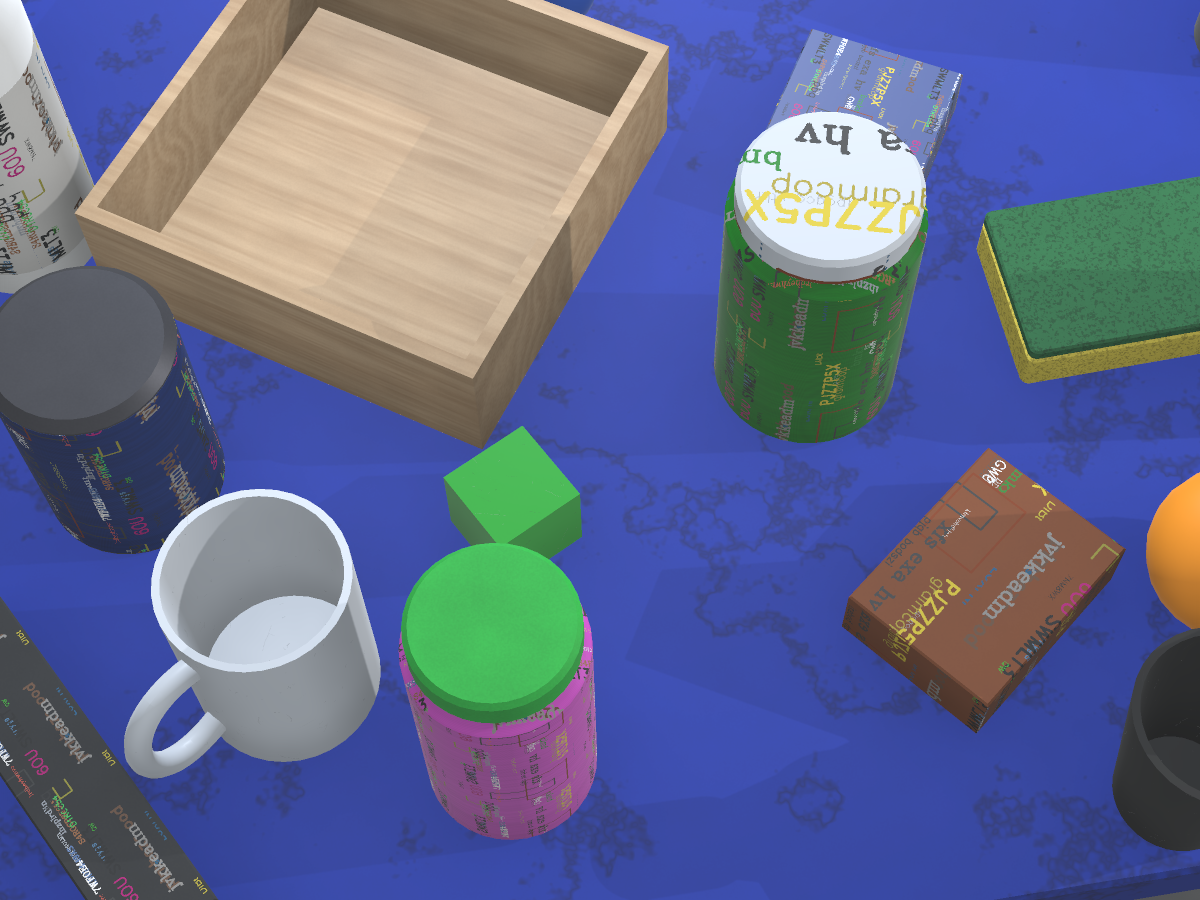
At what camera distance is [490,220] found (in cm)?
90.3

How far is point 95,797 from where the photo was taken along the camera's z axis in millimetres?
734

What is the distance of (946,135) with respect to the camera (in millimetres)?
926

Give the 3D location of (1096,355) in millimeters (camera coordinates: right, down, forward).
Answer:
(210, -40, 850)

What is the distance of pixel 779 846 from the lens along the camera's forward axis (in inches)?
30.23

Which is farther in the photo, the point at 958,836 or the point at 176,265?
the point at 176,265

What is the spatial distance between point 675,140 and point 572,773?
0.33 m

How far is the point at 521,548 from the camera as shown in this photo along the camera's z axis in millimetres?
678

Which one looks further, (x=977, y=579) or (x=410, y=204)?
(x=410, y=204)

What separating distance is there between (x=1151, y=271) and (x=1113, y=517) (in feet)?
0.36

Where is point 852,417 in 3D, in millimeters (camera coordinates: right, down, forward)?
(105, -13, 833)

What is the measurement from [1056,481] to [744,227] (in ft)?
0.63

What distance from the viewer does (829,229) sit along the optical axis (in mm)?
738

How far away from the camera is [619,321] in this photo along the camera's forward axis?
0.88m

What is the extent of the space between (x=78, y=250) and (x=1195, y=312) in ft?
1.59

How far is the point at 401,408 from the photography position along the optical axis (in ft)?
2.80

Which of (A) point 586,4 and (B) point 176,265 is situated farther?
(A) point 586,4
